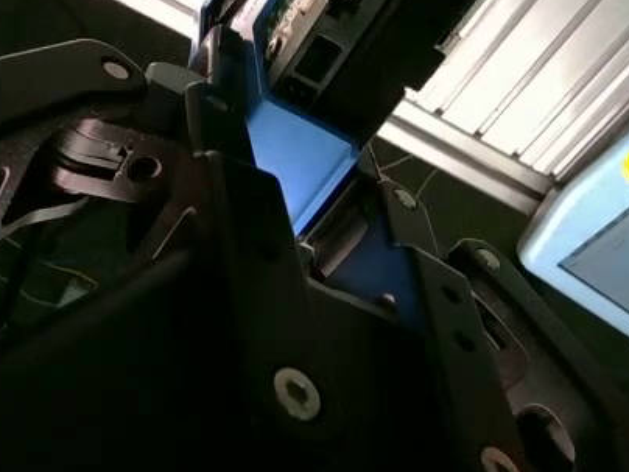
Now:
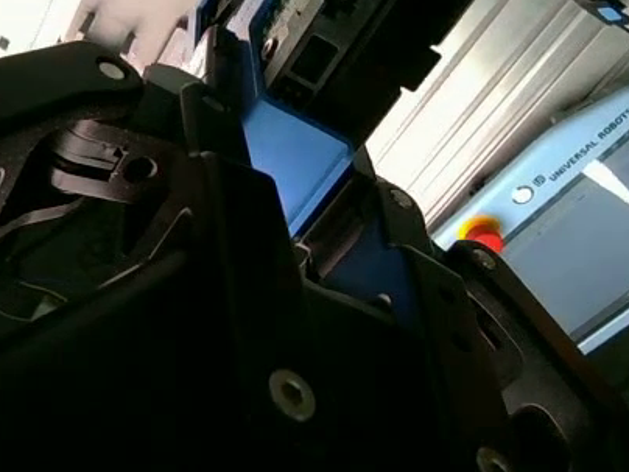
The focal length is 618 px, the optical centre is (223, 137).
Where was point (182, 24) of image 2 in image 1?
out of view
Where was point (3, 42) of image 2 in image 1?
out of view
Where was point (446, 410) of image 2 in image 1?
on the gripper
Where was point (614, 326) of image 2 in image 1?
out of view
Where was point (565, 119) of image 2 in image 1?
out of view
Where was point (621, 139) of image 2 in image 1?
out of view
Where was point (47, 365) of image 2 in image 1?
on the gripper
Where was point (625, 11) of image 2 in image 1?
out of view
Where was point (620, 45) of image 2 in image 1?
out of view
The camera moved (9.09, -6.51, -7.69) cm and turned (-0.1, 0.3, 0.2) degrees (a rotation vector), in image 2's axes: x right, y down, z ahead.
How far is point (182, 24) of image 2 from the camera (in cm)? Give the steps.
In image 1: out of view, so can't triangulate
Depth ≈ 46.4 cm
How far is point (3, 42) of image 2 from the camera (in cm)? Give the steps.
In image 1: out of view, so can't triangulate
Depth ≈ 48.3 cm
